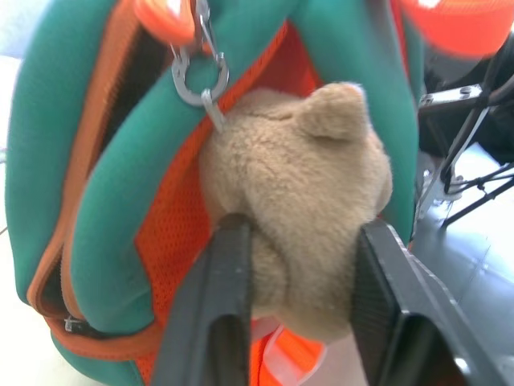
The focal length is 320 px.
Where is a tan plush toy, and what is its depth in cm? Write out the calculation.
Pixel: (295, 164)
Edges: (289, 95), (309, 338)
Apparent size = sqrt((309 - 289)^2 + (338 - 95)^2) = 244 px
Real size ≈ 6.6 cm
Depth = focal length * real size / apparent size = 320 * 6.6 / 244 = 8.7 cm
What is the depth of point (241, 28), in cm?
7.8
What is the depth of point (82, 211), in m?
0.086
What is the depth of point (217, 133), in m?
0.083
